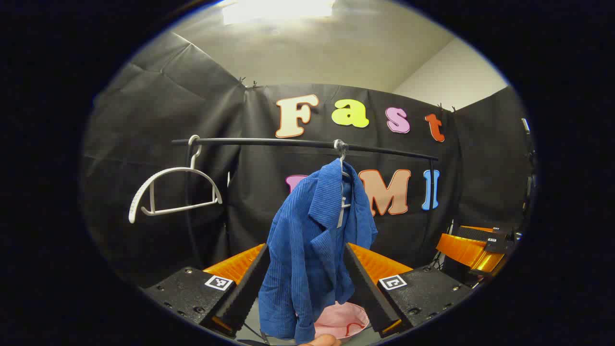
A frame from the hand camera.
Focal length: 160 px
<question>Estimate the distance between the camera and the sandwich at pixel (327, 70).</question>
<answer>I'd need a view that shows the sandwich, and this one doesn't.</answer>
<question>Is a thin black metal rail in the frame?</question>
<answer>Yes.</answer>
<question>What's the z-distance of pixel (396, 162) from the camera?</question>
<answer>Looking through the camera, pixel (396, 162) is about 75.1 cm away.</answer>
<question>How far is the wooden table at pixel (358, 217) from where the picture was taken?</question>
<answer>I can't tell, because I don't see any wooden table.</answer>
